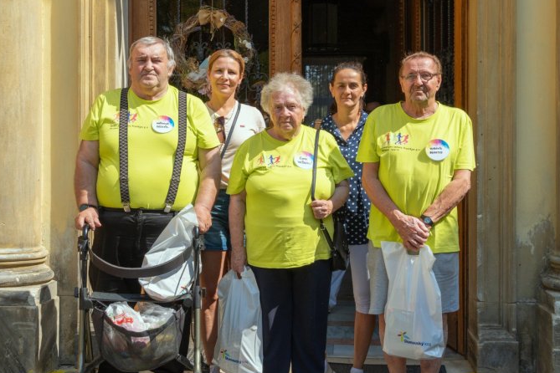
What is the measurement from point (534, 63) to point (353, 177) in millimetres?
1442

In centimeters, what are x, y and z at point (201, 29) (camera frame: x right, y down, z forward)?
(-57, -113, 548)

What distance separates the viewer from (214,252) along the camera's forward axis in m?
4.51

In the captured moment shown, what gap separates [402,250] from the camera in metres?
3.95

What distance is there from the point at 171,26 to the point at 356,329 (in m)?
2.61

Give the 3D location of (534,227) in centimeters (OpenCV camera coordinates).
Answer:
(164, 27, 488)

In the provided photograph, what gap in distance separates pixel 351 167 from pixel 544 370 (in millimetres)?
1751

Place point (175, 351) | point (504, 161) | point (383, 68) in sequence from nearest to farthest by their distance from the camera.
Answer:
1. point (175, 351)
2. point (504, 161)
3. point (383, 68)

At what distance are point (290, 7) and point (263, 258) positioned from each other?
2.32 metres

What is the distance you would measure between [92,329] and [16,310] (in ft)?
2.50

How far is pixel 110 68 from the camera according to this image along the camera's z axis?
4.97m

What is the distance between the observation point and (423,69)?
3.97 m

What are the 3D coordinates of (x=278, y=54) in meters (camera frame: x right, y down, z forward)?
(-0.01, -0.96, 5.53)

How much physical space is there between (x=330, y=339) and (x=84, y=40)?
268 cm

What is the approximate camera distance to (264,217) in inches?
157

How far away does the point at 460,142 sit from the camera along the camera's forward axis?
4006mm

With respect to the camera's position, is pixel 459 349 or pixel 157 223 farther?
pixel 459 349

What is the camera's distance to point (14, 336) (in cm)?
454

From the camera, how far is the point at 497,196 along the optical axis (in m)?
4.85

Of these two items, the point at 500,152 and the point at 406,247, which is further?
the point at 500,152

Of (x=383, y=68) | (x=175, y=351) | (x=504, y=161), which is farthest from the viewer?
(x=383, y=68)

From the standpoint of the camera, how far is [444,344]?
3.98 metres

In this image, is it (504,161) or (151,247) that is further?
(504,161)
